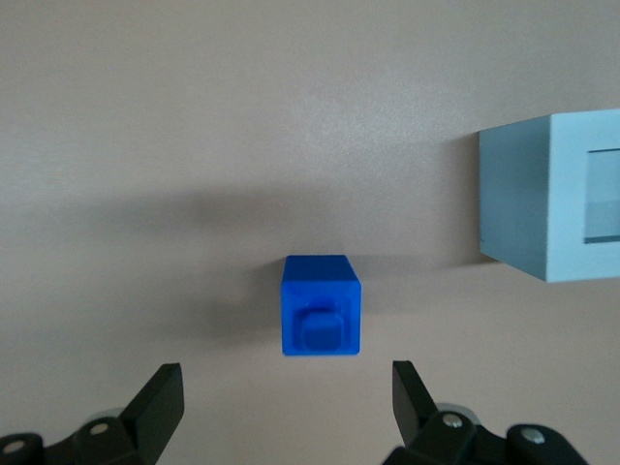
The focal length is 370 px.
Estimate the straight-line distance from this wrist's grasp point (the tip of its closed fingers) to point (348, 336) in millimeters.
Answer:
67

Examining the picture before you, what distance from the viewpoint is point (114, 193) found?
0.869 feet

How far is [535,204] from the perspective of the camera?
208mm

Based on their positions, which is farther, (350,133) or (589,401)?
(589,401)

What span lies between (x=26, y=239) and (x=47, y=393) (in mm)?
122

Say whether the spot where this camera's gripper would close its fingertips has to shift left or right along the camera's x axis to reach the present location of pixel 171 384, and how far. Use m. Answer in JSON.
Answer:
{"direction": "left", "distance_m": 0.041}

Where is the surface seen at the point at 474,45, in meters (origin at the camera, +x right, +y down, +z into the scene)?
(0.111, -0.131, 0.257)

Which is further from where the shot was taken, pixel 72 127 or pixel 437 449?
pixel 72 127

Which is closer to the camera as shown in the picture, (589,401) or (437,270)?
(437,270)

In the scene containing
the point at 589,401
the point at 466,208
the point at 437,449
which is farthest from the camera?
the point at 589,401

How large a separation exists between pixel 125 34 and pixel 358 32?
15.7 centimetres

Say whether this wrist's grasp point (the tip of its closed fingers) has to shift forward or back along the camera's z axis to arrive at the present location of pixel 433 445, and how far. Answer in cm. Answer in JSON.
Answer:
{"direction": "back", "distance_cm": 6.8}

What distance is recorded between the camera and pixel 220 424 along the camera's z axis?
29.8 cm

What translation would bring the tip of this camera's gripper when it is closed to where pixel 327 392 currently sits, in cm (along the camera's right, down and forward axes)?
(2.1, 7.4, 14.2)

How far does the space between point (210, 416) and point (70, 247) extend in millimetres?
168

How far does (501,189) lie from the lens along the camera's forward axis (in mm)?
241

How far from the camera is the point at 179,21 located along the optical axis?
0.812 feet

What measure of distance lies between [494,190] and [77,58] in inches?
11.58

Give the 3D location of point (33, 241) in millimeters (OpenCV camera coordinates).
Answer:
(-204, 6, 268)

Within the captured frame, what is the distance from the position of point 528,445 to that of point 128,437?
102mm

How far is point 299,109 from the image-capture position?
0.260 m

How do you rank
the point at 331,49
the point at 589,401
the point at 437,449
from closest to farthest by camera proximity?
1. the point at 437,449
2. the point at 331,49
3. the point at 589,401

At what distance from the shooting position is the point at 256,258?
27.7cm

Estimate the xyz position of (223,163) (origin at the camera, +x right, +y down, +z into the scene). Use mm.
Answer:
(-64, -50, 265)

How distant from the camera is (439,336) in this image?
0.293 meters

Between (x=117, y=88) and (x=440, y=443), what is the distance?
0.907 feet

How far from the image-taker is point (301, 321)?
0.677 feet
